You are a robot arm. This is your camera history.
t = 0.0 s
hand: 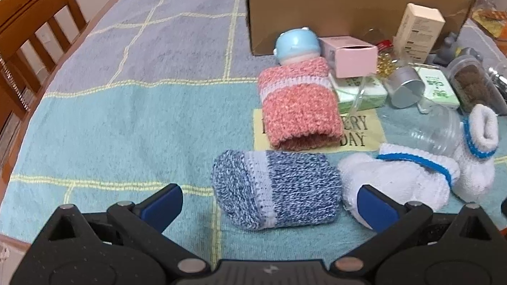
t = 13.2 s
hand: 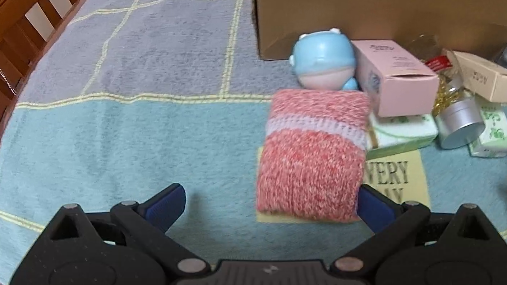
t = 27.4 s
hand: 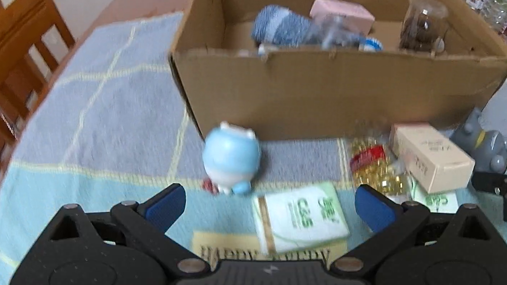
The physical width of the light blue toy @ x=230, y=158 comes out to 0.046 m.
